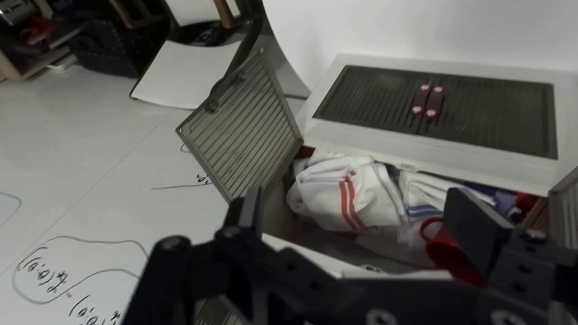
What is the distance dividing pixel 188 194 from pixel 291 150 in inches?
18.31

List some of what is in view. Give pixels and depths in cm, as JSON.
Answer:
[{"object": "red cup", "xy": [447, 255], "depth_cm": 54.8}]

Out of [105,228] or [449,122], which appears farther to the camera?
[105,228]

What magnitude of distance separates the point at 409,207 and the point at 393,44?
1.127ft

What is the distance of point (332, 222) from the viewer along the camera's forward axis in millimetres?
648

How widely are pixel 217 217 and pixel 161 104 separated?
1.831ft

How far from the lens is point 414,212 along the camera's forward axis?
577 millimetres

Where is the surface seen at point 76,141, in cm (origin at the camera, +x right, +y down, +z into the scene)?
(-79.1, -8.0, 123.7)

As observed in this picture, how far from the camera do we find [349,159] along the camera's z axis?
1.833 feet

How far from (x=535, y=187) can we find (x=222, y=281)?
19.09 inches

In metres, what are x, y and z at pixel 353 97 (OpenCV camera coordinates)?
(0.125, -0.127, 0.643)

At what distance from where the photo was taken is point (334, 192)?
1.903 ft

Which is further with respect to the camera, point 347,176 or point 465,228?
point 347,176

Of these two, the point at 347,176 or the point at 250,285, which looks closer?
the point at 250,285

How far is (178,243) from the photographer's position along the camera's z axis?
0.353 feet

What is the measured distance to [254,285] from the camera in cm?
9.8

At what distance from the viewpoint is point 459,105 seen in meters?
0.578

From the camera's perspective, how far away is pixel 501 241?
0.382 feet
